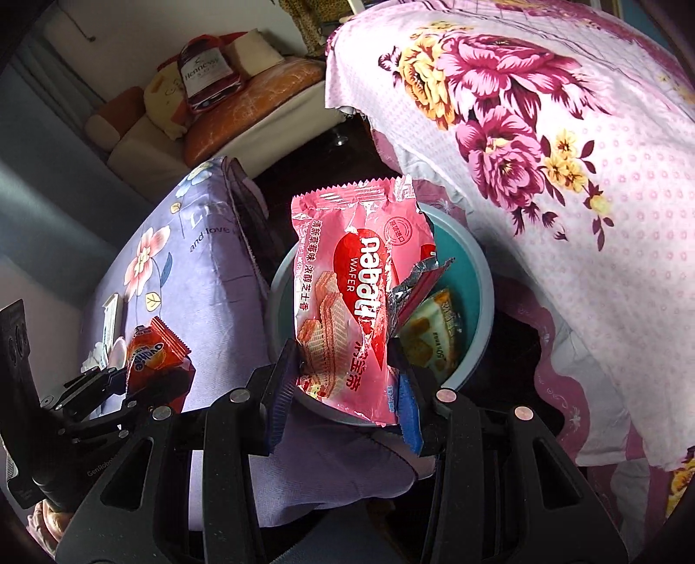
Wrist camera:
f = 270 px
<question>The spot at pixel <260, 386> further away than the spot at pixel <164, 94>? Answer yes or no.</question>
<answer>No</answer>
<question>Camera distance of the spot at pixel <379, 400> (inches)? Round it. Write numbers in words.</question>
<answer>Four inches</answer>
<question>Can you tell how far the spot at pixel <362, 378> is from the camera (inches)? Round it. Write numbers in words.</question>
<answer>Four inches</answer>
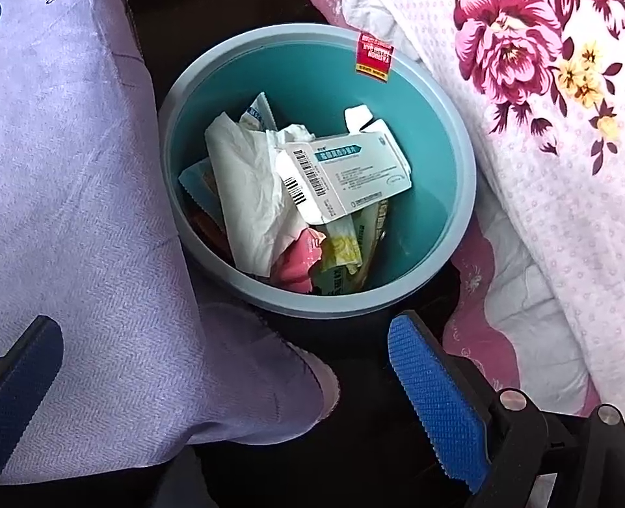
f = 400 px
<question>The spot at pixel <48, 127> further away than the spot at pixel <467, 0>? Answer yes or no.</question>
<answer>No</answer>
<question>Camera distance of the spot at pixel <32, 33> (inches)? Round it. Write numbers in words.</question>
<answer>Eight inches</answer>
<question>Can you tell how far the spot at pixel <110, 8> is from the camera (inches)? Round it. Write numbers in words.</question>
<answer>Nine inches</answer>
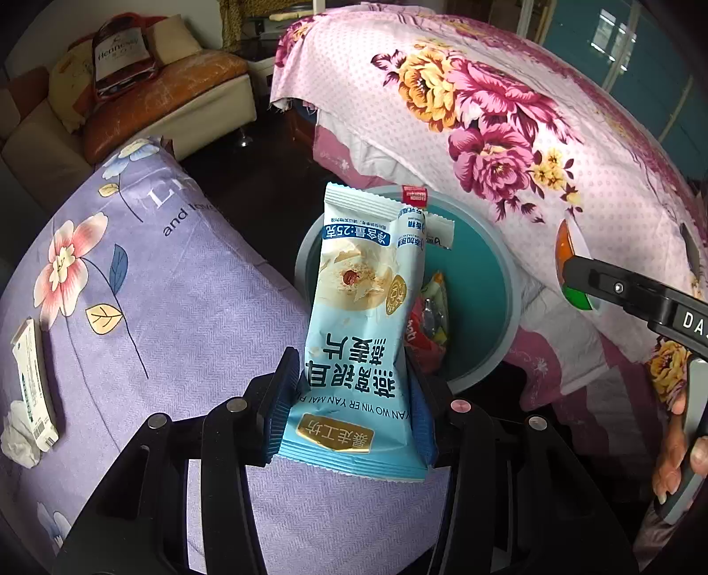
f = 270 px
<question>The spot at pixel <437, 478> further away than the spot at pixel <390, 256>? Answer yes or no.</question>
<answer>Yes</answer>
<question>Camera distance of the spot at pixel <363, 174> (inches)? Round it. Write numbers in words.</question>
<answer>Twenty inches</answer>
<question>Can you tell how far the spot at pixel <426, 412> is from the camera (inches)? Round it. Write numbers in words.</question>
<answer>Three inches</answer>
